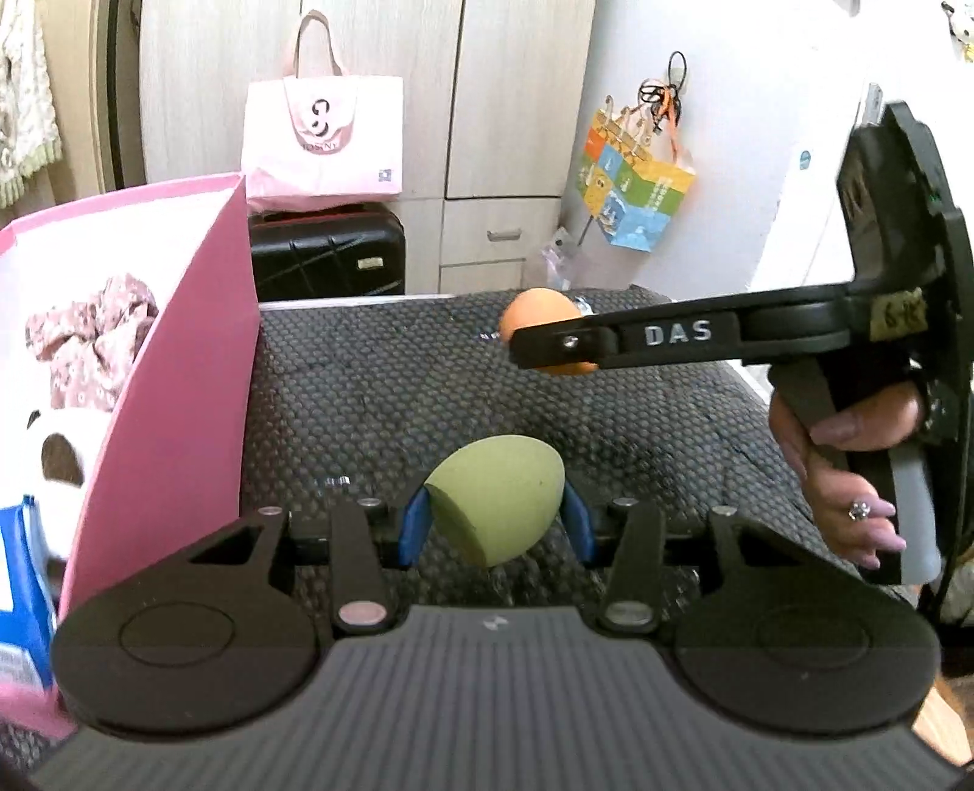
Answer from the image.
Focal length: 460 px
> Exceeds 1 inch in width: the green sponge?
Yep
> In this picture, how far from the camera is the black hard-shell suitcase?
The black hard-shell suitcase sits about 31.2 inches away.
> Now find how far the black hard-shell suitcase at 350,251 is from the pink box at 164,484.
About 30.0 inches apart.
> For this image, determine the depth of the green sponge.
4.9 inches from the camera.
